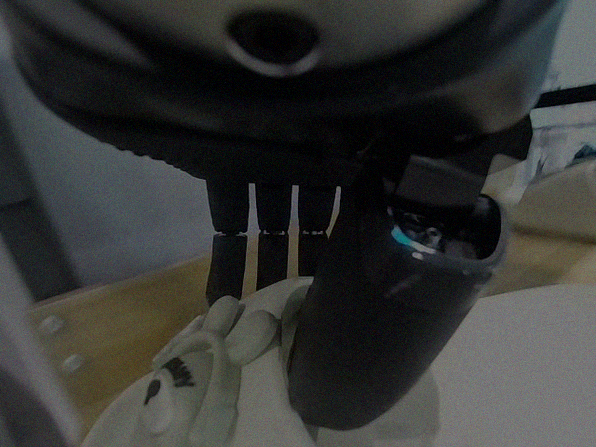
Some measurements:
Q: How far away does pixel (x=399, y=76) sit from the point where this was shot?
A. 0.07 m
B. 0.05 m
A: B
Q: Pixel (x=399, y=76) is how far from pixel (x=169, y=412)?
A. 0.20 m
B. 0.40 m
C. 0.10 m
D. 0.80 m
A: C
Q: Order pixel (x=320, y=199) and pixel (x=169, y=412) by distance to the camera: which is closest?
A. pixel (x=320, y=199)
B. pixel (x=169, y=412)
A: B
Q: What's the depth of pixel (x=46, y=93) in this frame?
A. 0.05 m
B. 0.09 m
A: A
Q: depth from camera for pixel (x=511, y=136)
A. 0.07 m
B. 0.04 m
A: A
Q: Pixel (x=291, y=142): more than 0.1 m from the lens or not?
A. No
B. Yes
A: A
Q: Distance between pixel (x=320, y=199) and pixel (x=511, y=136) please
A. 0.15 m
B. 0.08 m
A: B
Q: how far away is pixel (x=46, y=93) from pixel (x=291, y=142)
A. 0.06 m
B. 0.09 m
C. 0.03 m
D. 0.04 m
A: D
